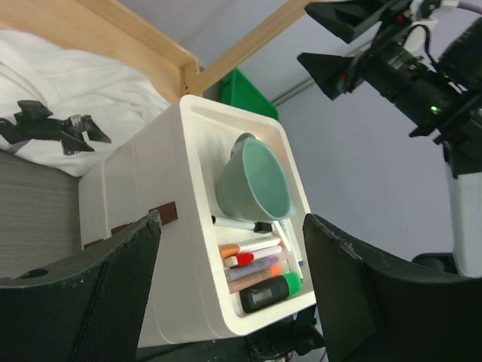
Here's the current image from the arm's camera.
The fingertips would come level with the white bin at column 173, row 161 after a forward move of 15 centimetres.
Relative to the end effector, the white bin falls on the left.
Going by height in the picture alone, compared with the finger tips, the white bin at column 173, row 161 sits higher.
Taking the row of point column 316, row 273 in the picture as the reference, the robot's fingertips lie above it.
